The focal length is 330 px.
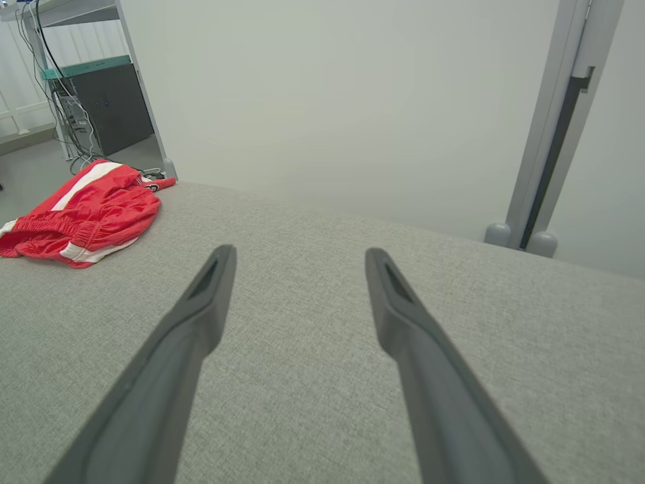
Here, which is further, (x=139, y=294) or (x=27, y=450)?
(x=139, y=294)

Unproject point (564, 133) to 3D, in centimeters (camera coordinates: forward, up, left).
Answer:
(49.6, 16.3, -36.1)

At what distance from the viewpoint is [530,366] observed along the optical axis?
0.721 ft

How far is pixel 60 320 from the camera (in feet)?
0.913

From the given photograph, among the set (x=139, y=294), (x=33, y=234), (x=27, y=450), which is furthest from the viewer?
(x=33, y=234)

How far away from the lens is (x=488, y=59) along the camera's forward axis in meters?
0.486

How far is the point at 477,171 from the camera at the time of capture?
0.575 metres

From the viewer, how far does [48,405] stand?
0.213m

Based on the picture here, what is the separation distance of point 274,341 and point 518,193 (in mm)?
509

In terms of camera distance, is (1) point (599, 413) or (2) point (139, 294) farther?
(2) point (139, 294)

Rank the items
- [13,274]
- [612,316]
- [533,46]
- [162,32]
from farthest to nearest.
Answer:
1. [162,32]
2. [533,46]
3. [13,274]
4. [612,316]

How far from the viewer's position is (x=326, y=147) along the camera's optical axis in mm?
705

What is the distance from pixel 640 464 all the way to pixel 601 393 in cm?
4.2

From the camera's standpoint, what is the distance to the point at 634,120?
43.9 centimetres

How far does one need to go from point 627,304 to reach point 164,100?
1.051m

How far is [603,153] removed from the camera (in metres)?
0.475

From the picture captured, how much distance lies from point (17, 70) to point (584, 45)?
130.75 inches

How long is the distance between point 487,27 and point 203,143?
28.67 inches

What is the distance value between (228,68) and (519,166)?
635 mm

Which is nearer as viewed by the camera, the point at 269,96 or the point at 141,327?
the point at 141,327

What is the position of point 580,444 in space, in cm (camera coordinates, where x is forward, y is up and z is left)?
(17.7, -11.0, -14.0)

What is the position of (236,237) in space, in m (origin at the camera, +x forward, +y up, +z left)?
(0.378, 0.006, 0.102)

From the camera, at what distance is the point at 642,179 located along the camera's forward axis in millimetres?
464
